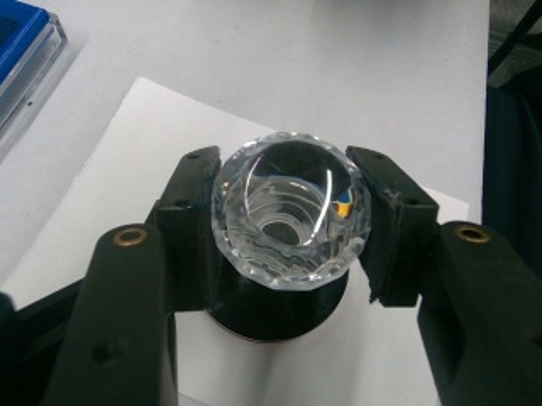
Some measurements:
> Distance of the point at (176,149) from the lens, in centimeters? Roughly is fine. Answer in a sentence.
The camera is separated from the point at (176,149) by 15 cm.
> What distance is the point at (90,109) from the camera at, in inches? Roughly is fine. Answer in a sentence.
The z-distance from the camera to the point at (90,109) is 6 in.
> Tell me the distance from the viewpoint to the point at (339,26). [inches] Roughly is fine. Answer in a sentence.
The point at (339,26) has a depth from the camera of 7 in.
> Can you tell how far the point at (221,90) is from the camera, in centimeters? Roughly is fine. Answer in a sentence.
Measured from the camera, the point at (221,90) is 16 cm away.
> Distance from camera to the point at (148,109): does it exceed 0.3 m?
No
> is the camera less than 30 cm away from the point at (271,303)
Yes
